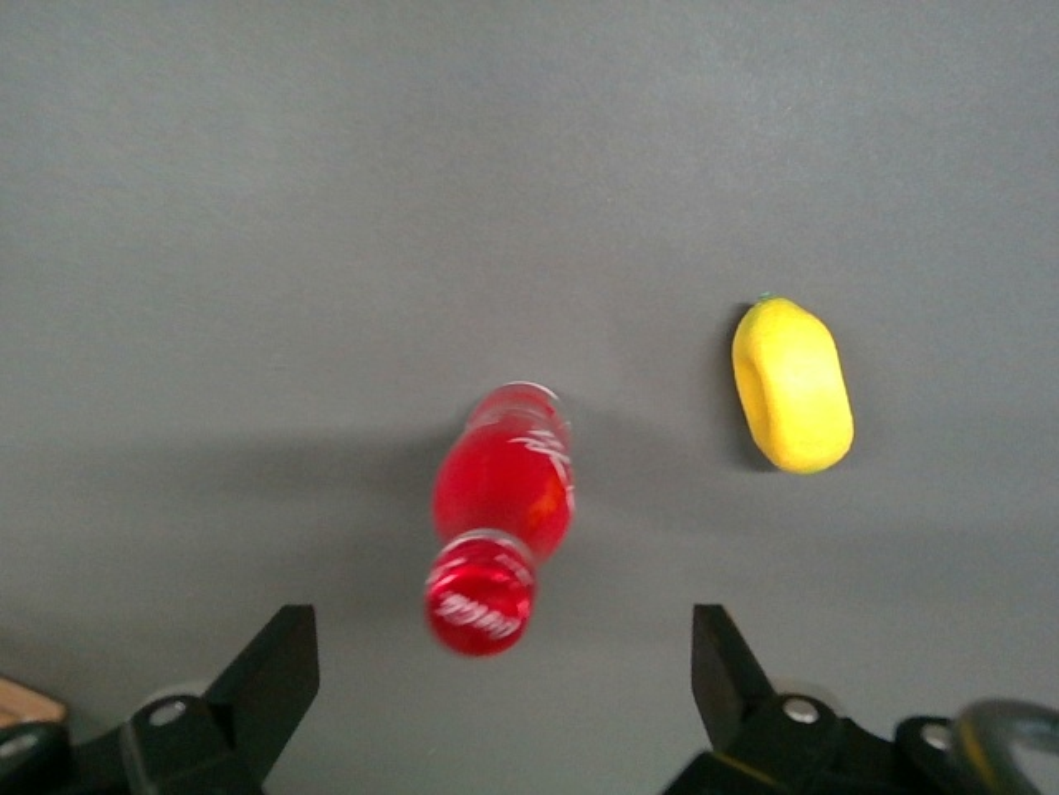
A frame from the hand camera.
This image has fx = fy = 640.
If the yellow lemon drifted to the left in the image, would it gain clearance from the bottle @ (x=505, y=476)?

no

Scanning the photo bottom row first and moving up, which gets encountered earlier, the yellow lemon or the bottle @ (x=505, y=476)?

the bottle

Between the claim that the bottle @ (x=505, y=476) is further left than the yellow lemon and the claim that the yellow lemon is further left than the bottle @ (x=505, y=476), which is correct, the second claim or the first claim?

the first claim

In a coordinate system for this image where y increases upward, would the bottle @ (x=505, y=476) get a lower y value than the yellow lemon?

yes

